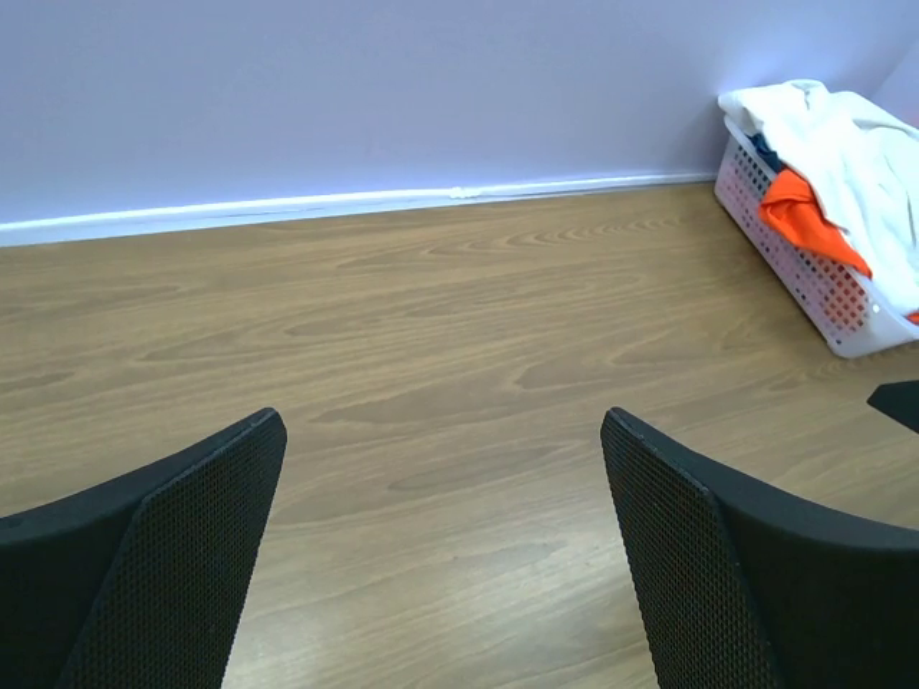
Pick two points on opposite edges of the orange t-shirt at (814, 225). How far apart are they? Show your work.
True size ≈ 12.9 cm
Edges: (768, 188), (870, 270)
Apparent size = √((870 - 768)² + (270 - 188)²) = 131 px
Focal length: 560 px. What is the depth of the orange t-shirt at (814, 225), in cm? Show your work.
Depth = focal length · true size / apparent size = 560 · 12.9 / 131 = 55.1 cm
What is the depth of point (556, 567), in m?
0.45
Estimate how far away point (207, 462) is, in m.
0.11
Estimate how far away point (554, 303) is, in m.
0.59
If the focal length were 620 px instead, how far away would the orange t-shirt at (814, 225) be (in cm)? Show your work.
Depth = focal length · true size / apparent size = 620 · 12.9 / 131 = 61.1 cm
